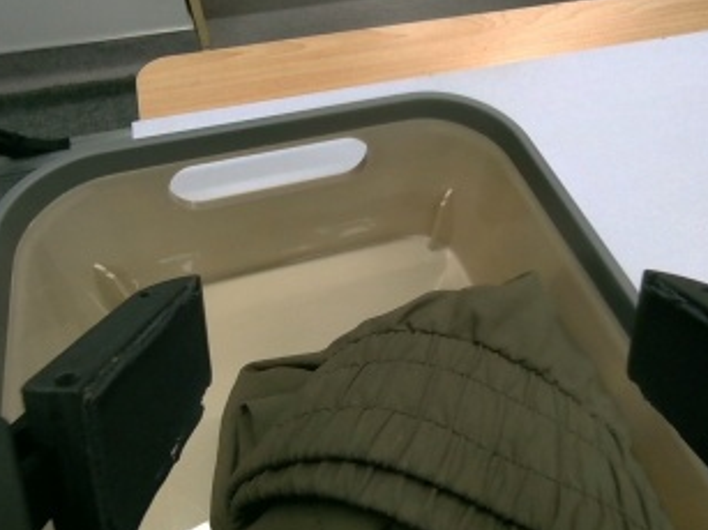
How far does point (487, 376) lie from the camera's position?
0.438 feet

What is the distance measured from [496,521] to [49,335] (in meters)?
0.158

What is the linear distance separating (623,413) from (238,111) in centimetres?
28.2

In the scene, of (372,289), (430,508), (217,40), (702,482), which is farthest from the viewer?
(217,40)

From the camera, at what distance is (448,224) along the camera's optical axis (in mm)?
255

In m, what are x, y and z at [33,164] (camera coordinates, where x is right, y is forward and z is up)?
(-0.733, 1.160, 0.230)

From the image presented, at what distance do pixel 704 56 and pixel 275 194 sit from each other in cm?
37.0

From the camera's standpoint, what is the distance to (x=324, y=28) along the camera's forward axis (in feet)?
4.708

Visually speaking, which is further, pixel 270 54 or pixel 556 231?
pixel 270 54

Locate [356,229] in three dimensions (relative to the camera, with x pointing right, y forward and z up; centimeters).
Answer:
(0.1, 25.5, 1.8)

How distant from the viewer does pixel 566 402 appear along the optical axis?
0.138m

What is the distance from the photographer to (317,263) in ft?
0.858

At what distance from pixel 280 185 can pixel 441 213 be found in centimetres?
8.0

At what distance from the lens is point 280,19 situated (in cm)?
146.1

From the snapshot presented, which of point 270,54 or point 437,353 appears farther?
point 270,54

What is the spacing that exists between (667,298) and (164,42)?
58.61 inches

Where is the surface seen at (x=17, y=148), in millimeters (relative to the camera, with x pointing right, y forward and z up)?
(-742, 1119, 257)

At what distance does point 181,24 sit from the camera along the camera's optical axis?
1.307 meters

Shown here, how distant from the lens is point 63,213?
18.6cm

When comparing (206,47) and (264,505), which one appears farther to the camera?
(206,47)

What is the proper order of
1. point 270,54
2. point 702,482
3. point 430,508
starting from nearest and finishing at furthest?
point 430,508, point 702,482, point 270,54

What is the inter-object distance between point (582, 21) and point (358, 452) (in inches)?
18.20

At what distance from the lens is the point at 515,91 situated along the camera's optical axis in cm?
35.3
